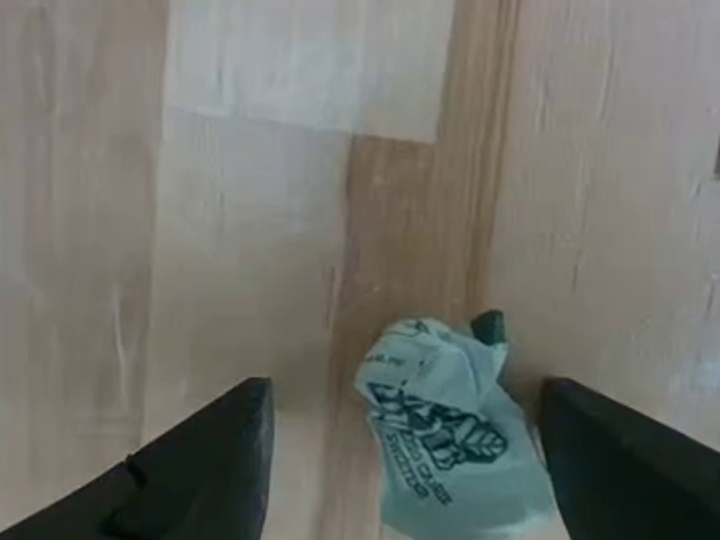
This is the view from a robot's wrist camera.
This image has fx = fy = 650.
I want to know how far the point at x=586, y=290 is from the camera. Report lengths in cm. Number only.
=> 11.3
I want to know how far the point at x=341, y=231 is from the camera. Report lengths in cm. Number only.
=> 11.3
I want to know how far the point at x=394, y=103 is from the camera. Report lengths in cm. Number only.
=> 10.9
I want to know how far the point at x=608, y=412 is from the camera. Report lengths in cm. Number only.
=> 8.8
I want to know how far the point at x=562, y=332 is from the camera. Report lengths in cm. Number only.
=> 11.4
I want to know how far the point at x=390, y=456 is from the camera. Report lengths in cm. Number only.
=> 10.4
